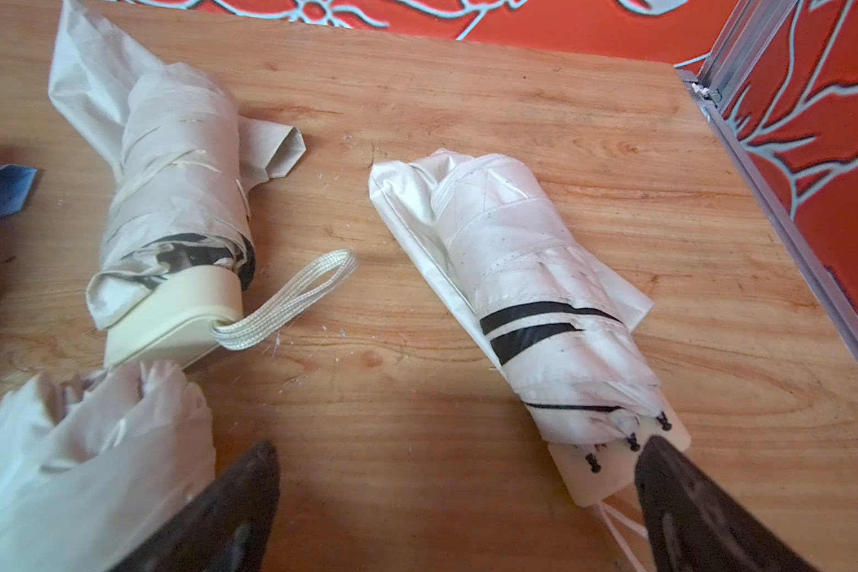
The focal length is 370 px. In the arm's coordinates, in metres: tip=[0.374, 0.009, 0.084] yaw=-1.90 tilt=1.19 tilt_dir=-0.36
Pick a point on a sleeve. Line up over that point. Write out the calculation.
Sleeve: pixel (396, 193)
Where the gripper would land: (447, 507)
Error right in the picture ≈ -0.038 m
Error up in the picture ≈ 0.146 m
Picture right, in the arm's axes = (cos(yaw), sin(yaw)) = (cos(-1.90), sin(-1.90)) = (-0.323, -0.946)
Picture up, in the arm's axes = (-sin(yaw), cos(yaw)) = (0.946, -0.323)
Move = error right × picture right + error up × picture up = -0.038 × (-0.323, -0.946) + 0.146 × (0.946, -0.323) = (0.150, -0.011) m
New position = tip + move = (0.374, 0.009) + (0.150, -0.011) = (0.524, -0.002) m
Distance to move = √(0.150² + (-0.011)²) = 0.150 m
Lined up to begin with (within 0.02 m)? 0.150 ≥ 0.02, so no
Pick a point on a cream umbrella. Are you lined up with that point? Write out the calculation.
Cream umbrella: pixel (545, 290)
Where the gripper would land: (447, 507)
Error right in the picture ≈ 0.038 m
Error up in the picture ≈ 0.069 m
Picture right, in the arm's axes = (cos(yaw), sin(yaw)) = (cos(-1.90), sin(-1.90)) = (-0.323, -0.946)
Picture up, in the arm's axes = (-sin(yaw), cos(yaw)) = (0.946, -0.323)
Move = error right × picture right + error up × picture up = 0.038 × (-0.323, -0.946) + 0.069 × (0.946, -0.323) = (0.053, -0.058) m
New position = tip + move = (0.374, 0.009) + (0.053, -0.058) = (0.427, -0.049) m
Distance to move = √(0.053² + (-0.058)²) = 0.079 m
Lined up (within 0.02 m)? 0.079 ≥ 0.02, so no
